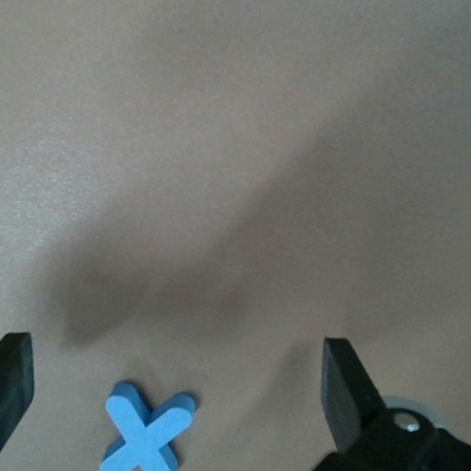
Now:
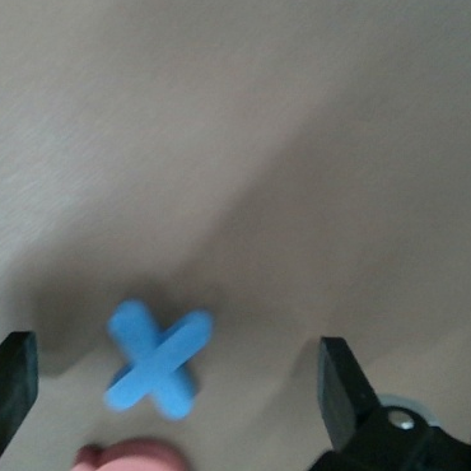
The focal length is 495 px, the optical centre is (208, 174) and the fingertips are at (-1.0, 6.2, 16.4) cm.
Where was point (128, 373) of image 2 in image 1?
[120, 448]
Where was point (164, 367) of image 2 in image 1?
[153, 444]
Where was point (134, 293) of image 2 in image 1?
[128, 376]
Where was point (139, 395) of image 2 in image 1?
[129, 468]
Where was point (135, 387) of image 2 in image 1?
[126, 461]
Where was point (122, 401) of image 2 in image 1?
out of view
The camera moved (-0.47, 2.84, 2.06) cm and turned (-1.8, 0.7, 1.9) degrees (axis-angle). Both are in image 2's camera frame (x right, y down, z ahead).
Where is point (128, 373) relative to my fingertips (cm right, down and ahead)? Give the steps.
Same point in image 1: (120, 448)
Lens distortion: small
Corrected for the turn = (120, 448) rotated by (1.8, -0.7, -1.9) degrees = (124, 431)
Disparity in y = 431 - 373 = 58 px
Pixels from centre = 431 - 174 = 257 px
Depth = (focal length * move down - pixels from centre * move ahead) / disparity = (495 * 2.84 - 257 * 2.06) / 58 = (1405.8 - 529.42) / 58 = 876.38 / 58 = 15.1 cm
Right of the camera = (x - centre x) * depth / focal length = (128 - 208) * 15.1 / 495 = -2.4 cm
Down from the camera = (y - centre y) * depth / focal length = (373 - 174) * 15.1 / 495 = 6.1 cm
Offset = (right, down, depth) - fingertips = (-2.4, 6.1, 15.1) - (-1.0, 6.2, 16.4) = (-1.4, -0.1, -1.3) cm
Would the fingertips close on that exact spot? yes
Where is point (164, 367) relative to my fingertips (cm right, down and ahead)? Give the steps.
Same point in image 1: (153, 444)
Lens distortion: small
Corrected for the turn = (153, 444) rotated by (1.8, -0.7, -1.9) degrees = (156, 426)
Disparity in y = 426 - 367 = 59 px
Pixels from centre = 426 - 174 = 252 px
Depth = (focal length * move down - pixels from centre * move ahead) / disparity = (495 * 2.84 - 252 * 2.06) / 59 = (1405.8 - 519.12) / 59 = 886.68 / 59 = 15.0 cm
Right of the camera = (x - centre x) * depth / focal length = (164 - 208) * 15.0 / 495 = -1.3 cm
Down from the camera = (y - centre y) * depth / focal length = (367 - 174) * 15.0 / 495 = 5.8 cm
Offset = (right, down, depth) - fingertips = (-1.3, 5.8, 15.0) - (-1.0, 6.2, 16.4) = (-0.3, -0.4, -1.4) cm
Would the fingertips close on that exact spot? yes
